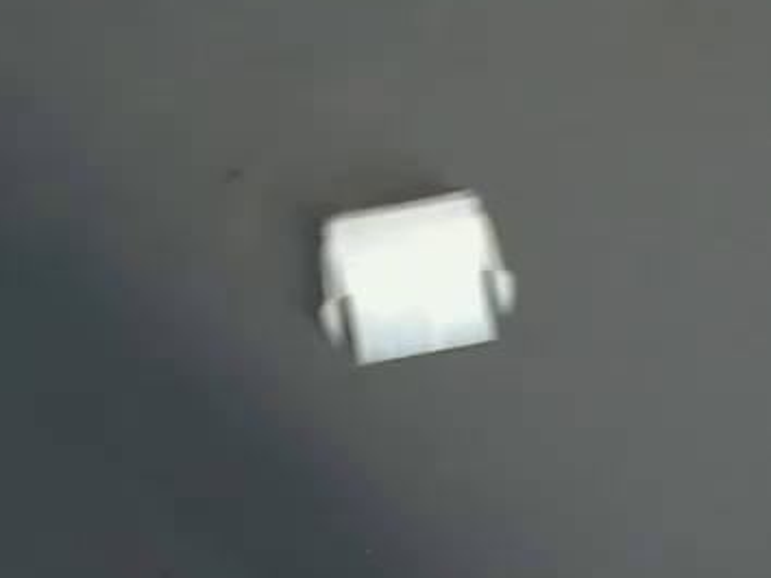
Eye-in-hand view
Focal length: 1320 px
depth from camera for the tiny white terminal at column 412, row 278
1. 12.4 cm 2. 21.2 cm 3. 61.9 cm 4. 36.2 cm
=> 2.
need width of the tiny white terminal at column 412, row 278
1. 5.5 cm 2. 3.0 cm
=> 2.
